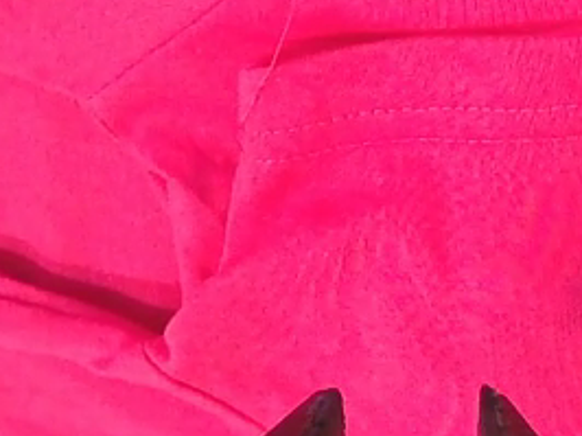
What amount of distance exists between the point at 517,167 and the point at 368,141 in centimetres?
3.1

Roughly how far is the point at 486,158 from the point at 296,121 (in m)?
0.04

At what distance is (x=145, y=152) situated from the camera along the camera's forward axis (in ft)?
0.66

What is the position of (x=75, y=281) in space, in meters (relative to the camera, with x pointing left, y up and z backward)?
(0.054, -0.017, -0.232)

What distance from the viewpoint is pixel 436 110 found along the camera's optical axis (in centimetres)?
17.2

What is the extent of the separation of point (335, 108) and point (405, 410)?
0.07 metres

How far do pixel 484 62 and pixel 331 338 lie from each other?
0.231ft

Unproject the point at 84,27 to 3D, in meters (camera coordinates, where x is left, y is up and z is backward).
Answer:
(0.044, 0.041, -0.201)

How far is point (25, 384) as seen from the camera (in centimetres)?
24.8

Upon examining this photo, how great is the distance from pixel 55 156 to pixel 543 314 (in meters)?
0.12

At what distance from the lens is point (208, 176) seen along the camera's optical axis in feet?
0.66

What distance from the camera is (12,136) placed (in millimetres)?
227

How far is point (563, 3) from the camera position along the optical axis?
0.16 metres

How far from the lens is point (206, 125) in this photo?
7.70 inches

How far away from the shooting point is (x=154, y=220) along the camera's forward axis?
21.6 cm

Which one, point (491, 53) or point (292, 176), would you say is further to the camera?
point (292, 176)

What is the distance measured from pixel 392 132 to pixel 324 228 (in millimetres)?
26

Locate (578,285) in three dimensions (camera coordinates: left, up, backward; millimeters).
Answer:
(-59, -14, -169)

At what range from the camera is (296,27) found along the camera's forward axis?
178mm
